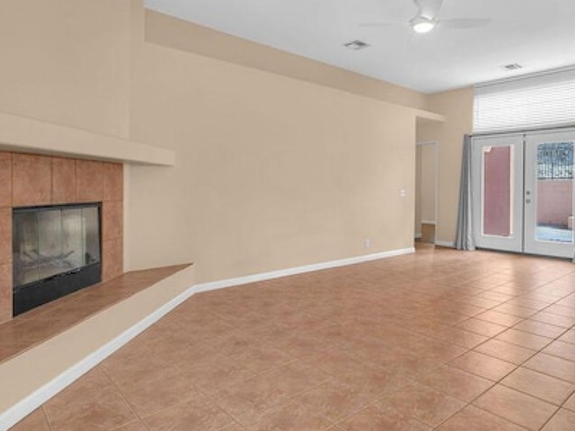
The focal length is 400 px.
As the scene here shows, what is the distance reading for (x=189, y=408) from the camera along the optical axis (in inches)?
93.7

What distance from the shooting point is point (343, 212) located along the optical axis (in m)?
6.23

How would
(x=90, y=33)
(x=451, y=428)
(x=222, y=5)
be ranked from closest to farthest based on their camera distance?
1. (x=451, y=428)
2. (x=90, y=33)
3. (x=222, y=5)

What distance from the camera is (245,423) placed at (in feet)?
7.27

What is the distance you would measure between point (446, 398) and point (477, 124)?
21.2 feet

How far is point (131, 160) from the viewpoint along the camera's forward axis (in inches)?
144

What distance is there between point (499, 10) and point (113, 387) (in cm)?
502

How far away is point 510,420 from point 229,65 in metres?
4.37

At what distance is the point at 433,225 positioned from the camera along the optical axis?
8448 mm

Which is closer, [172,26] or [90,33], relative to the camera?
[90,33]

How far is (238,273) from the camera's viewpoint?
5.13 m

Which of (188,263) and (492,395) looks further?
(188,263)

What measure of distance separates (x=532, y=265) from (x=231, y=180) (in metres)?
4.85

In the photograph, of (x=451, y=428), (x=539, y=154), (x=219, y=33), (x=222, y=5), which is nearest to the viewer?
(x=451, y=428)

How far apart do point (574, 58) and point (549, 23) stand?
1735 mm

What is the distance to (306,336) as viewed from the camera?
340cm

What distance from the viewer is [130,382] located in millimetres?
2710

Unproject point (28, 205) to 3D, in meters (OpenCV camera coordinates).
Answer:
(-1.82, -0.08, 3.04)

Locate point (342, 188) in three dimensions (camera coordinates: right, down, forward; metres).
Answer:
(0.87, -0.43, 6.17)

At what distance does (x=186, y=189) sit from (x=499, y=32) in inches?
171

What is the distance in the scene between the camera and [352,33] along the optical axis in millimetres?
5068

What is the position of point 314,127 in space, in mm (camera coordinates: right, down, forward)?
(416, -1274, 5718)

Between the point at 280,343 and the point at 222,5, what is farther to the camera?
the point at 222,5
